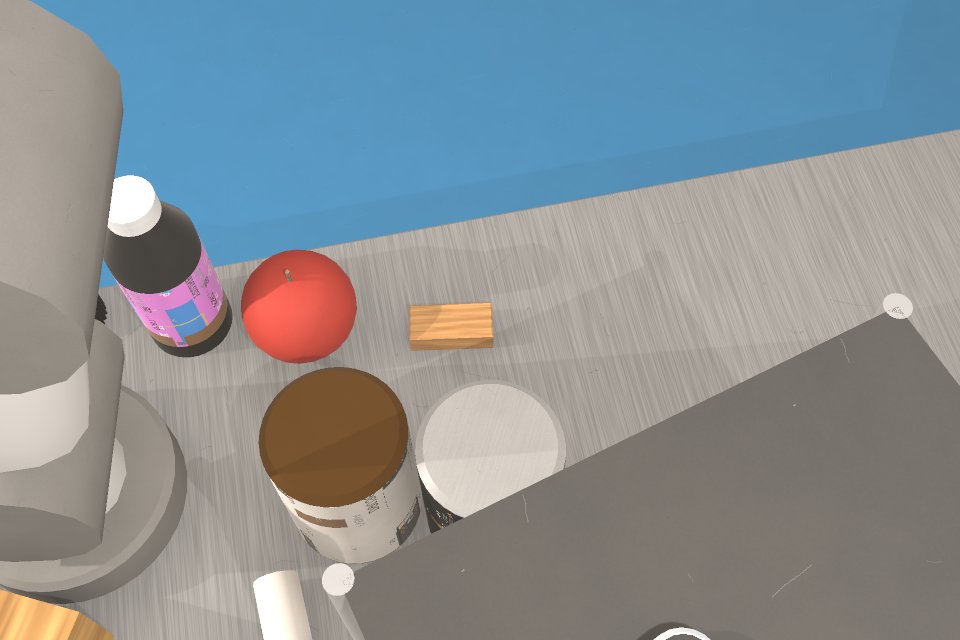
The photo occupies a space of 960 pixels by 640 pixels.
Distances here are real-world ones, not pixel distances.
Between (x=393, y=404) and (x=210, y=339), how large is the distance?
7.11 inches

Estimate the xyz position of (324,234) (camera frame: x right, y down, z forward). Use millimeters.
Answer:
(-226, -124, 1609)

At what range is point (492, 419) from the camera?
545 millimetres

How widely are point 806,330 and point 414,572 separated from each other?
44.0cm

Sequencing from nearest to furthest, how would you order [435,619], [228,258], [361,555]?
1. [435,619]
2. [361,555]
3. [228,258]

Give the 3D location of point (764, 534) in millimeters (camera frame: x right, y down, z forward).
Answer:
(81, 61, 315)

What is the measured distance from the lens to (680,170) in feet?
5.41

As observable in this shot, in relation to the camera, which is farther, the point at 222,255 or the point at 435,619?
the point at 222,255

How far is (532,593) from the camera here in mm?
308

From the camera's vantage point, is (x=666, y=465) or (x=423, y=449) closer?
(x=666, y=465)

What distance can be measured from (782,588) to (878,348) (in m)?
0.08

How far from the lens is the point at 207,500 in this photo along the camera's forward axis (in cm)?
64.4

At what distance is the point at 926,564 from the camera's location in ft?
1.02

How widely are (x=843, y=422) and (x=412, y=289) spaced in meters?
0.41

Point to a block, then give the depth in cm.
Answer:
(451, 326), 67.4 cm

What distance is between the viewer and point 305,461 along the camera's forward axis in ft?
1.76

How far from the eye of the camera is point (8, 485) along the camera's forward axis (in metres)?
0.50

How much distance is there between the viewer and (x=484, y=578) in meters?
0.31
